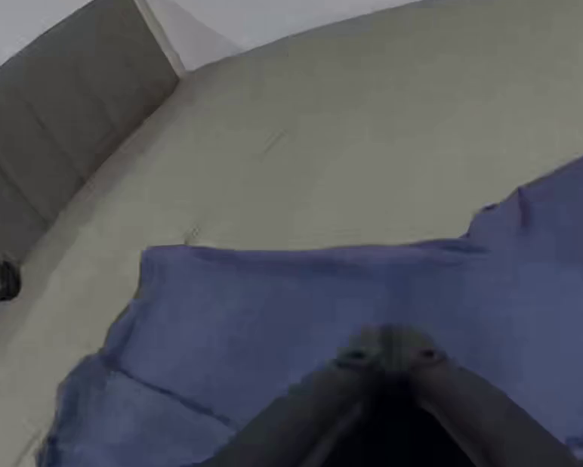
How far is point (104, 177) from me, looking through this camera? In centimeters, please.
Point (104, 177) sits about 95.3 centimeters away.
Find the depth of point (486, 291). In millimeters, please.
Around 323 millimeters.
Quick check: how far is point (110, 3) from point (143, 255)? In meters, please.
Straight line: 0.844 meters.
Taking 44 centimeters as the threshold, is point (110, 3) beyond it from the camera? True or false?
True.
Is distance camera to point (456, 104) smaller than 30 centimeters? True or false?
False.
